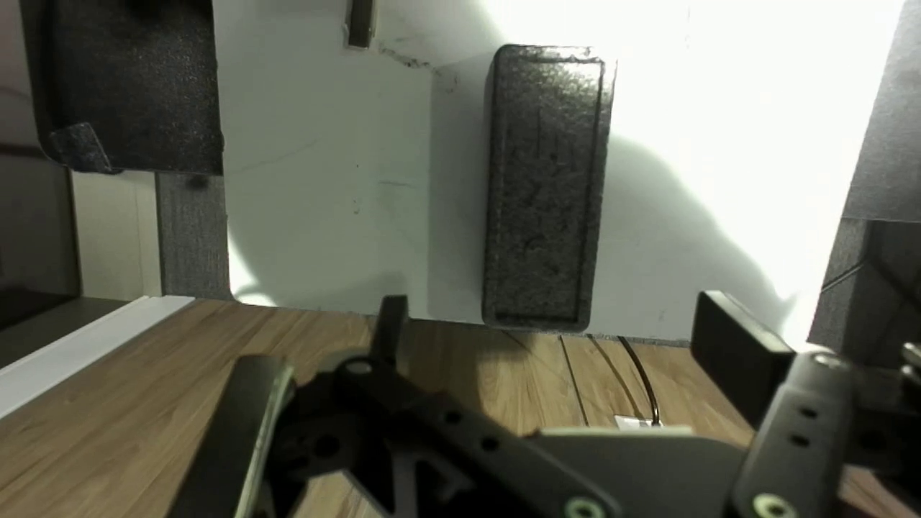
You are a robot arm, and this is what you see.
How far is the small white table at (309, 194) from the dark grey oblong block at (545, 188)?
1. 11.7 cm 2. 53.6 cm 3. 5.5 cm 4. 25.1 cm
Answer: 1
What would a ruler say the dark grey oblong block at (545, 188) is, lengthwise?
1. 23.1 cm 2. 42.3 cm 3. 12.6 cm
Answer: 3
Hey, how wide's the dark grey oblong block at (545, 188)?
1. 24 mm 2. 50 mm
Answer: 2
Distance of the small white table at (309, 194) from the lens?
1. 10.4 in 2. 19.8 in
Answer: 1
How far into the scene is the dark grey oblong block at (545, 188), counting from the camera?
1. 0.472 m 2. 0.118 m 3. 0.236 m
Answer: 3
